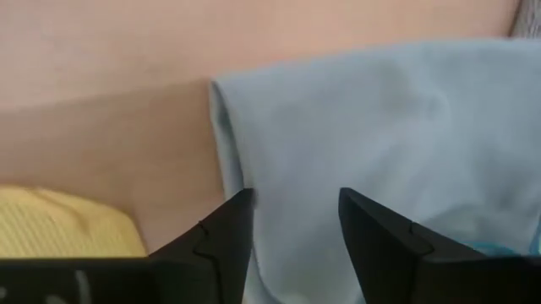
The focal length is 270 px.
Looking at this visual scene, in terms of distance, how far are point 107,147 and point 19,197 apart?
1.09 inches

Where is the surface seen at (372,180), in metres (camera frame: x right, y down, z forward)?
(0.051, 0.013, 0.139)

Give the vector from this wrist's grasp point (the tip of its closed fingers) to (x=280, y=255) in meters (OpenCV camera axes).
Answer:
(-0.007, 0.029, 0.019)

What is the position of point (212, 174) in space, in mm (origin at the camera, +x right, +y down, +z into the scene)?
(-24, 8, 112)

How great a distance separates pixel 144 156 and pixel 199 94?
0.031 m

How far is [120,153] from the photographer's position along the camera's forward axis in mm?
96

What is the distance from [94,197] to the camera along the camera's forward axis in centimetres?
9.6

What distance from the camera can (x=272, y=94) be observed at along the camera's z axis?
4.34 inches

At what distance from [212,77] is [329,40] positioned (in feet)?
0.178

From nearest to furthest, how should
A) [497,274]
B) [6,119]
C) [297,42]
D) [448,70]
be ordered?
[497,274], [6,119], [297,42], [448,70]

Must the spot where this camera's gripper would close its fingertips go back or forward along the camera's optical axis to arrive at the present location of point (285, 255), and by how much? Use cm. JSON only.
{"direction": "forward", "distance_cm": 2.0}

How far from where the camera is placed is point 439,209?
0.524ft

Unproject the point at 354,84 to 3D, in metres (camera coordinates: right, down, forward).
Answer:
(0.037, -0.032, 0.124)

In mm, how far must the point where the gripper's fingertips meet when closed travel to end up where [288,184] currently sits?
14

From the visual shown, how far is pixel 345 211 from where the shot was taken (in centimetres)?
9.8

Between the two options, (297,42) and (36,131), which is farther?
(297,42)

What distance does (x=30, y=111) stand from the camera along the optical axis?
83mm

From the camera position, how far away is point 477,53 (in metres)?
0.147

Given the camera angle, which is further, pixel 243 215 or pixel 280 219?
pixel 280 219

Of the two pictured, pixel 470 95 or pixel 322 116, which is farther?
pixel 470 95

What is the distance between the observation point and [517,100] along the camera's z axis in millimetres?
167

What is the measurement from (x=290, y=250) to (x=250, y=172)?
4.5 cm

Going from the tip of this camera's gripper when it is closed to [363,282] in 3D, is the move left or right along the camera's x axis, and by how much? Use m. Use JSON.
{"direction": "right", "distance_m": 0.018}

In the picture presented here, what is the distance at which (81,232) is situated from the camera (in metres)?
0.090

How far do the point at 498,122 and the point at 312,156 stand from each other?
129mm

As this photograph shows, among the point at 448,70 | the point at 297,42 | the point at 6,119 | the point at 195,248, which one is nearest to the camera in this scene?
the point at 195,248
